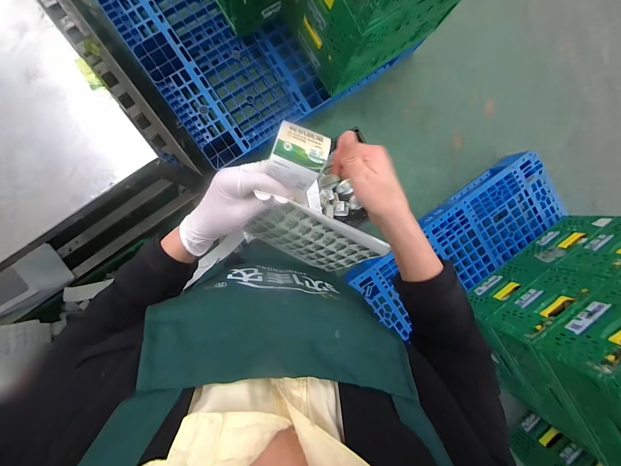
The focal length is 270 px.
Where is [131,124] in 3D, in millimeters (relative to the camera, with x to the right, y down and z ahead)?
(-344, -209, 519)

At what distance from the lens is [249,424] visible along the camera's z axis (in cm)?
17.4

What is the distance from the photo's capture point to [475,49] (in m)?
1.640

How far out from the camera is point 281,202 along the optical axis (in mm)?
303

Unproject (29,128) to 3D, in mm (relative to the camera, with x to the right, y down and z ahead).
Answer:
(-514, -192, 494)

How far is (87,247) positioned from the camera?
110.4 cm

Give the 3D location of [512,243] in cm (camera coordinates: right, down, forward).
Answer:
(105.8, 5.5, 141.4)

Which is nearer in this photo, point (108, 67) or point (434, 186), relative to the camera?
point (108, 67)

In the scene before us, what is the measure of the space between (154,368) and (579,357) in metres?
1.158

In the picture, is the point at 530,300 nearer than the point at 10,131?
No

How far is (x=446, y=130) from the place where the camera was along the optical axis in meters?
1.465

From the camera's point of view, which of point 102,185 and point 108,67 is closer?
point 102,185

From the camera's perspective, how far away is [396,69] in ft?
4.365

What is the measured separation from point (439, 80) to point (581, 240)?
100.7 cm

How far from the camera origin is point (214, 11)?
1.148 meters

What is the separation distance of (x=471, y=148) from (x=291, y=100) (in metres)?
1.201

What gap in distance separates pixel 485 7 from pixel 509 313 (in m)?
1.742

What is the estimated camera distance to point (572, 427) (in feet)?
3.423

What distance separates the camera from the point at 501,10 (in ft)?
5.178

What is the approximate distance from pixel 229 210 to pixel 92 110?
1.383ft

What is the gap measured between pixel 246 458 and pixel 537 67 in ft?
7.398

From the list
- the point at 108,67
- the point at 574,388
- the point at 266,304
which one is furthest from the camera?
the point at 108,67

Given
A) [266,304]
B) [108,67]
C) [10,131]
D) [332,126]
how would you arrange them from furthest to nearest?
[332,126], [108,67], [10,131], [266,304]
